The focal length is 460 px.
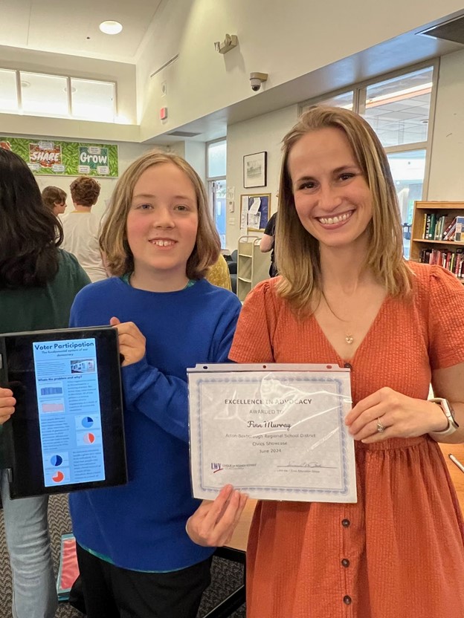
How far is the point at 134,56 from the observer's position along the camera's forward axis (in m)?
10.1

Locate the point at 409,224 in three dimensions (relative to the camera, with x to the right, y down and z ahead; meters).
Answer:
(2.04, -0.97, 5.32)

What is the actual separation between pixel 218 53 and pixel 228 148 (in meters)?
1.64

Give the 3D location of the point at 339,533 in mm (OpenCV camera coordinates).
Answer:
(202, 423, 871)

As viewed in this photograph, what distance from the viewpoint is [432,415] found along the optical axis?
0.83 m

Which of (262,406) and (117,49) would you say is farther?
(117,49)

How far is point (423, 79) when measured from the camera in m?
4.91

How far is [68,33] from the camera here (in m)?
8.68

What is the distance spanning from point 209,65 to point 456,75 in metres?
4.00

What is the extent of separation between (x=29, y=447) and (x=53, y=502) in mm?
1935

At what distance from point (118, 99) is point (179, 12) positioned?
9.15 ft

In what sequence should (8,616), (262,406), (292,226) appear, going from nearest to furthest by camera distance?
(262,406)
(292,226)
(8,616)

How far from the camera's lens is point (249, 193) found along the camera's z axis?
773cm

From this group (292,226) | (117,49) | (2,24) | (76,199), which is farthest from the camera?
(117,49)

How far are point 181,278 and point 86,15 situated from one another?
883 cm

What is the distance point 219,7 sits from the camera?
6762 mm

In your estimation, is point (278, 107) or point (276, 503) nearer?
point (276, 503)

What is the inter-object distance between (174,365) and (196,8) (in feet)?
26.5

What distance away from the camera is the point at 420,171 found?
5.10m

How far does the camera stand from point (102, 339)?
3.23 ft

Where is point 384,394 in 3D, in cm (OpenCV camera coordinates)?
(27, 15, 82)

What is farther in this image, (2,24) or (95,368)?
(2,24)

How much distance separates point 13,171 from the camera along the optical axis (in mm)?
1256
